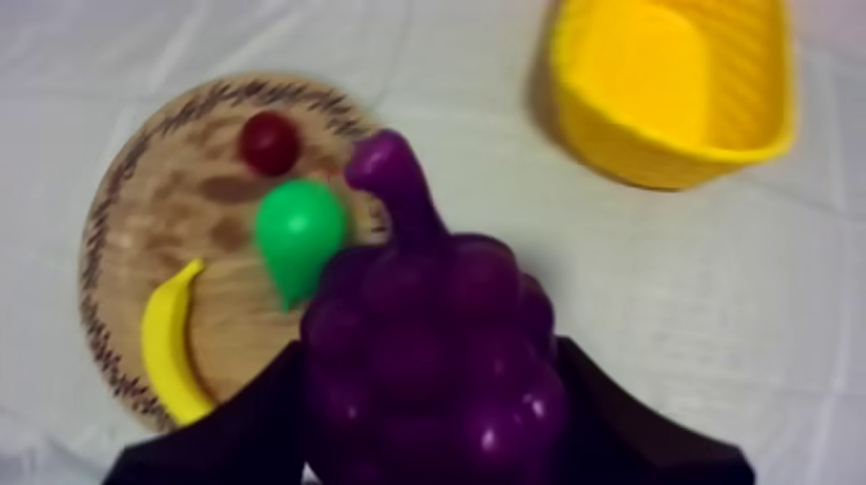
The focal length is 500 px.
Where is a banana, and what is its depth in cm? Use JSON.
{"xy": [187, 403], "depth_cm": 31.2}
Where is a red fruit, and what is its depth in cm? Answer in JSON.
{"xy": [268, 142], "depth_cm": 33.8}
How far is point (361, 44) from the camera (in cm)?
40.3
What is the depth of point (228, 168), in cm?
37.8
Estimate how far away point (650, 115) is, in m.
0.385
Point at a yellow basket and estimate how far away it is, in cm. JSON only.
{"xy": [674, 84], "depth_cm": 39.2}
